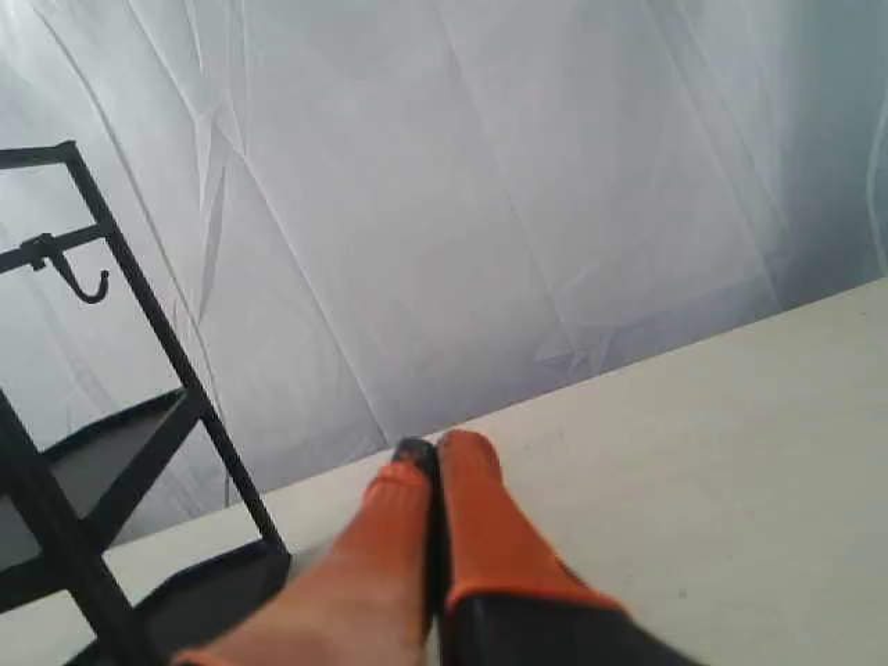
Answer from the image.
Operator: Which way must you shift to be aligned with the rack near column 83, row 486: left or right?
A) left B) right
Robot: A) left
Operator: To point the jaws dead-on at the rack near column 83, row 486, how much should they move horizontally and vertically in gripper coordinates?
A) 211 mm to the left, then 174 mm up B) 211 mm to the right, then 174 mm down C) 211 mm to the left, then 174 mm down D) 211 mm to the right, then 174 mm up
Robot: C) 211 mm to the left, then 174 mm down
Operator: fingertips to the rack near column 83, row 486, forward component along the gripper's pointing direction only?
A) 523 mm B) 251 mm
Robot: B) 251 mm
